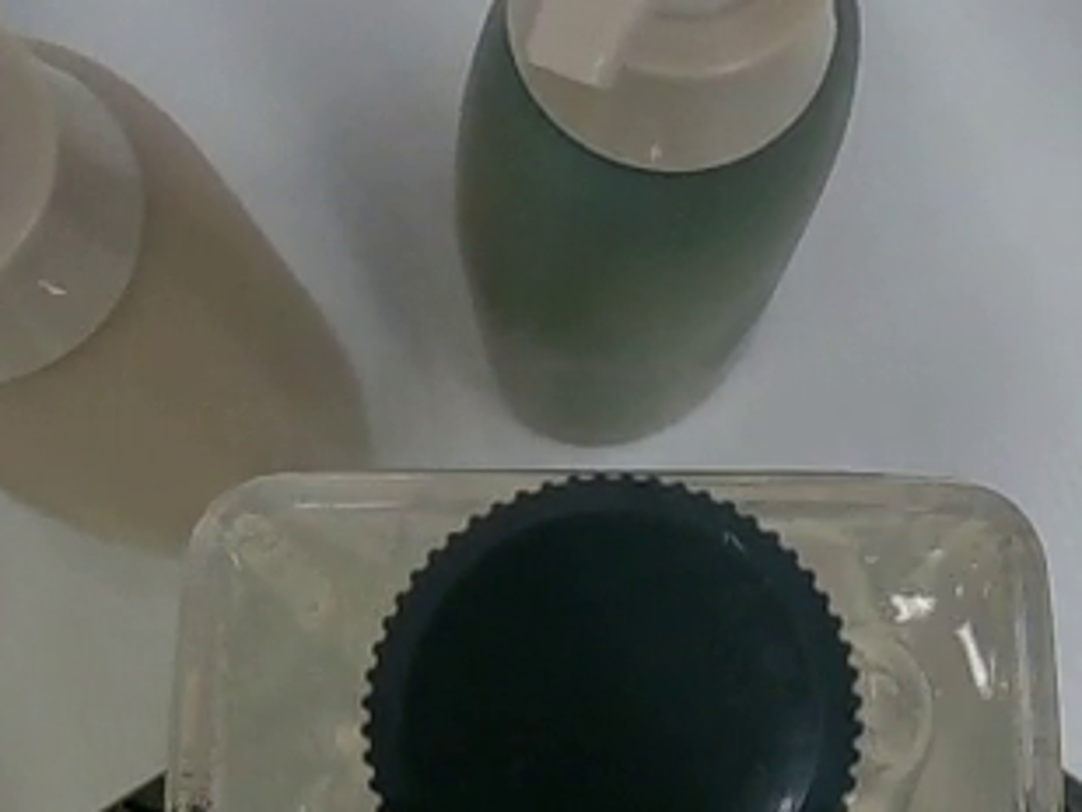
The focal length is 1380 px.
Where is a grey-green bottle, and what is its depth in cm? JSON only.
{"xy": [656, 176], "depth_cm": 19.6}
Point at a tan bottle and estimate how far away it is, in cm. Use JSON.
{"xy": [96, 285], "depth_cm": 18.2}
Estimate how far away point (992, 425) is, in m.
0.34
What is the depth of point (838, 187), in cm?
34.2
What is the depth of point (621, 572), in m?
0.10
